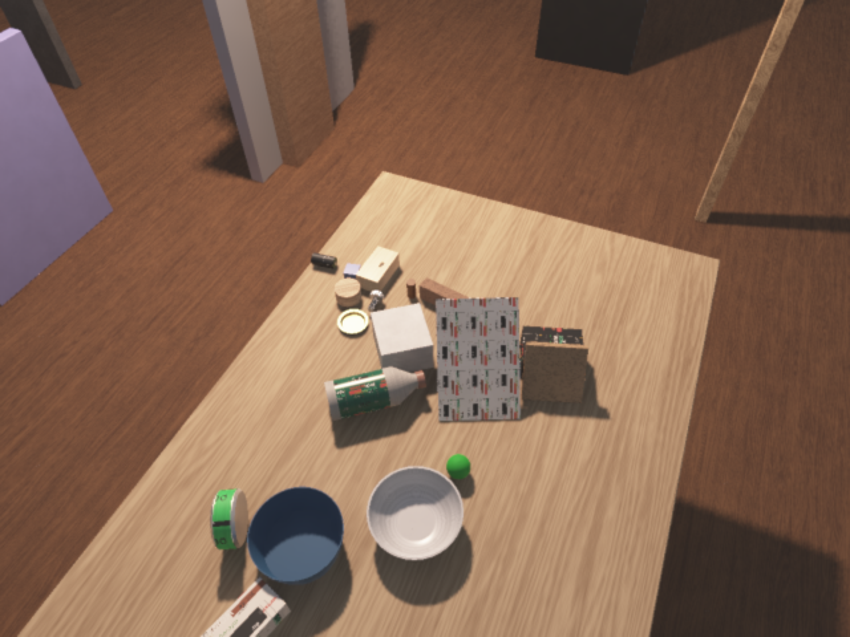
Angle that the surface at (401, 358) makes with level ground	89°
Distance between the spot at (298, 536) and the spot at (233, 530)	10.5 centimeters
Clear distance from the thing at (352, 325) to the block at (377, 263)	6.2 centimeters
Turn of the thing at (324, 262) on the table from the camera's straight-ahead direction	73°
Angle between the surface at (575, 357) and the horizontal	58°
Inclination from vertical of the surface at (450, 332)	46°
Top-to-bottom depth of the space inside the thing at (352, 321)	0.8 centimeters
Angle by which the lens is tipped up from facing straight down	40°
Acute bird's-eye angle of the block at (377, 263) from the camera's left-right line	64°
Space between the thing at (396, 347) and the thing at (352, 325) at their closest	2.0 centimeters
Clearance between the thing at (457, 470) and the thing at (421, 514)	2.4 centimeters
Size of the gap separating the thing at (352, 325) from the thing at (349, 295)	1.8 centimeters
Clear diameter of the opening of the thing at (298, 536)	13.6 centimeters
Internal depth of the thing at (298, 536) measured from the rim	5.4 centimeters
